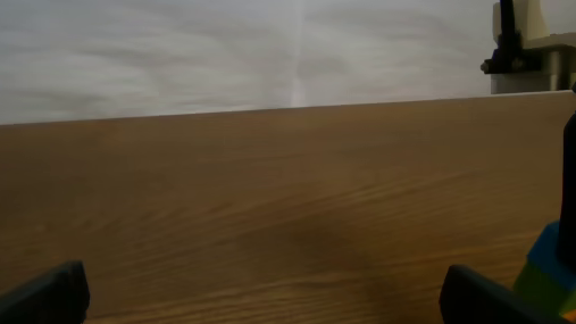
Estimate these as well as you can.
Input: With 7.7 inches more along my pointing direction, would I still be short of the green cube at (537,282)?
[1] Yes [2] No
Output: [2] No
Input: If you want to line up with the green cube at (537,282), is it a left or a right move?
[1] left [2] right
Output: [2] right
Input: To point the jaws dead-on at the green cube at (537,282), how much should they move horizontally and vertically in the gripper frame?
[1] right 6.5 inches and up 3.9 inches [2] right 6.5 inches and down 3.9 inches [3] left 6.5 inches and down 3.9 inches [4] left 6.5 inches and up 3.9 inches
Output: [2] right 6.5 inches and down 3.9 inches
